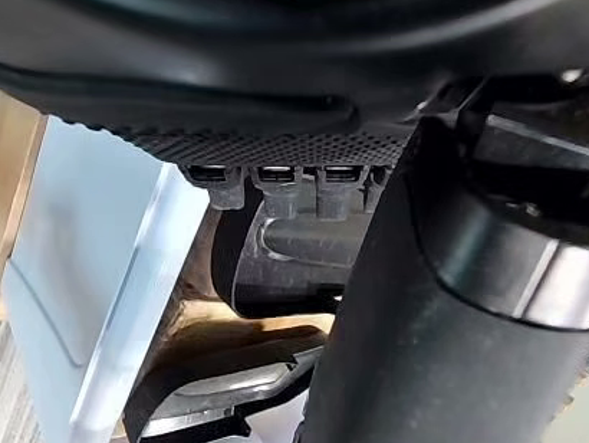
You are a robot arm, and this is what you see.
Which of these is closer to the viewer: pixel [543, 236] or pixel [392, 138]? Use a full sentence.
The nearer to the camera, of pixel [543, 236] and pixel [392, 138], is pixel [543, 236].
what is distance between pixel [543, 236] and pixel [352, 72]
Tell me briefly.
The distance from pixel [543, 236] to pixel [352, 72] is 0.031 m.
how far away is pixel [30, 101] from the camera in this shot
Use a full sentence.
The distance from the camera to pixel [30, 101] comes out to 0.064 m.
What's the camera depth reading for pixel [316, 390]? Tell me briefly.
The camera sees pixel [316, 390] at a depth of 0.082 m.
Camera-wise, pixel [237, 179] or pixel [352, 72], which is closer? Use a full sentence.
Comparing how far pixel [237, 179] and pixel [352, 72] are from the camera, the nearer is pixel [352, 72].
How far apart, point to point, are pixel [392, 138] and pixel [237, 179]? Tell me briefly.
Straight-line distance, pixel [392, 138] to pixel [237, 179]: 0.054 m.
